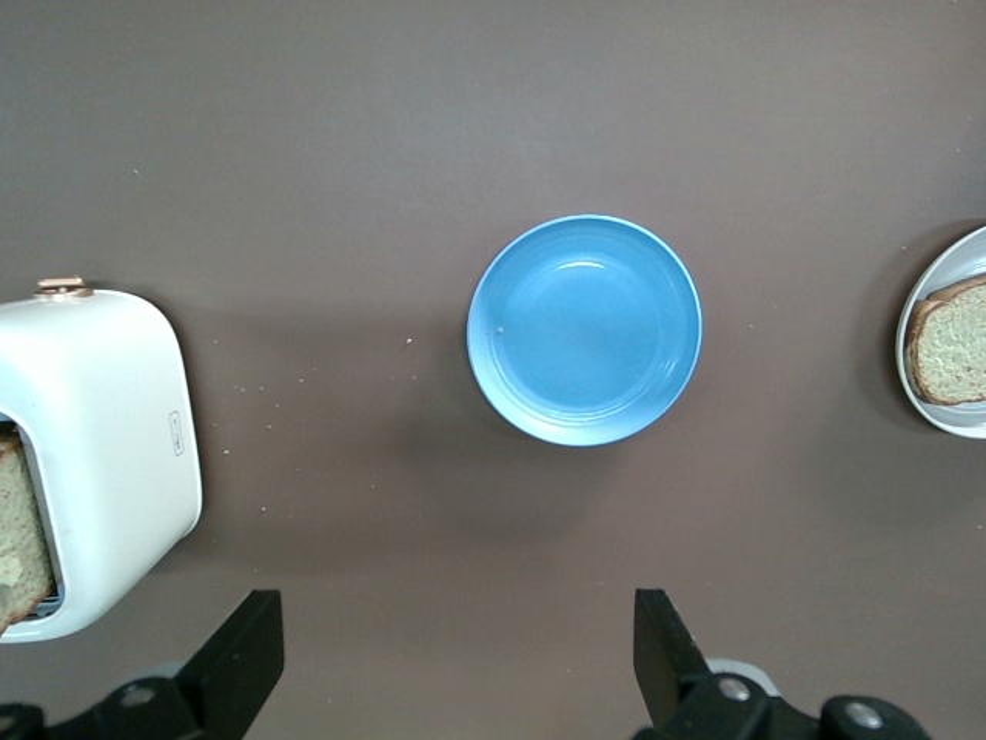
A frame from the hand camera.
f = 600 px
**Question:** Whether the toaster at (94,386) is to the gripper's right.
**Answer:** no

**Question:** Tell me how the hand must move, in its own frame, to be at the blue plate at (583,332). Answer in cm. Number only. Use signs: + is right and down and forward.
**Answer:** [8.3, -6.9, 36.2]

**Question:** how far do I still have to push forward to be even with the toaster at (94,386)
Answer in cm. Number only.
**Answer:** 23.3

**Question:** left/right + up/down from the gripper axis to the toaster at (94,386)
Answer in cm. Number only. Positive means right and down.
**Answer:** [-25.9, -3.6]

